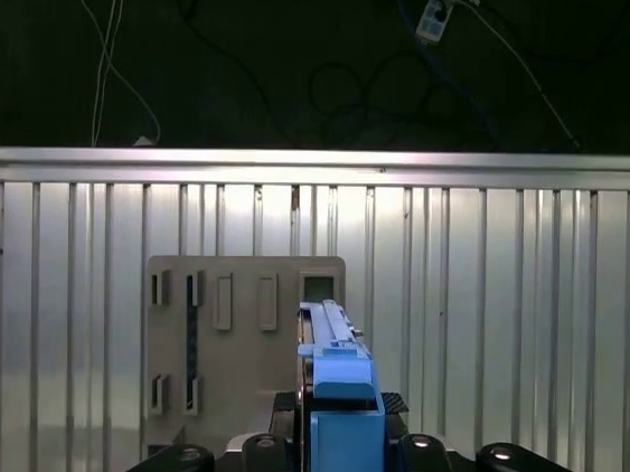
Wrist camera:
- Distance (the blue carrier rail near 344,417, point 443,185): 0.389 m.
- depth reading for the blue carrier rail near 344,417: 0.123 m.
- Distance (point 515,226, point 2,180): 0.554 m.
